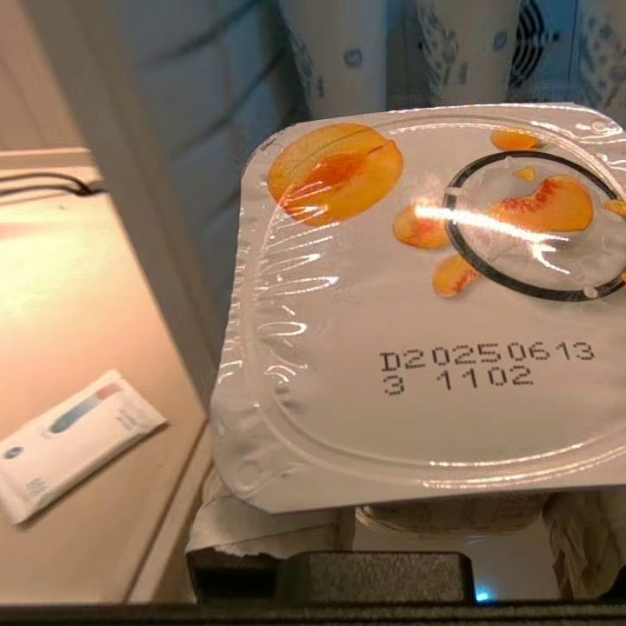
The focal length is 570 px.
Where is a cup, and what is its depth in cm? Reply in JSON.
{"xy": [336, 27], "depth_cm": 33.4}
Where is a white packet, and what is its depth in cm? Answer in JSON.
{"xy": [84, 431], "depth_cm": 45.2}
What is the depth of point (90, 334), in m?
0.558
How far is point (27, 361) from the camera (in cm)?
53.6
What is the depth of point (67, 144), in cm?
88.6
